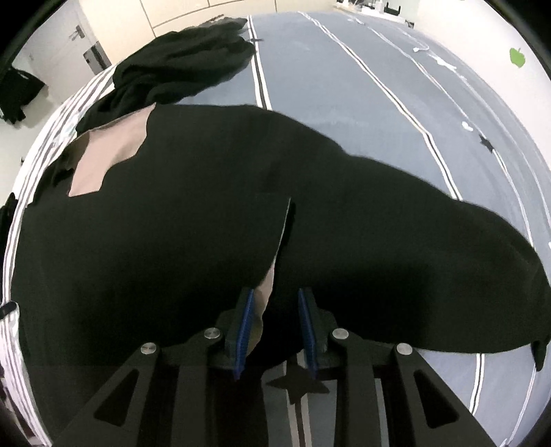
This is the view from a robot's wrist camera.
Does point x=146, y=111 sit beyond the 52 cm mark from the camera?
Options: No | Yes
No
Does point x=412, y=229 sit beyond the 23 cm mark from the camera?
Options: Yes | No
No
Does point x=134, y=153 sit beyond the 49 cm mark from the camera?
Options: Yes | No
No
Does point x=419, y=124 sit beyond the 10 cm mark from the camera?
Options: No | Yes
Yes
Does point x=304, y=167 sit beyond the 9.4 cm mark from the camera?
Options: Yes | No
Yes
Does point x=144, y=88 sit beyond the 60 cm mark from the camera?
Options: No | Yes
No
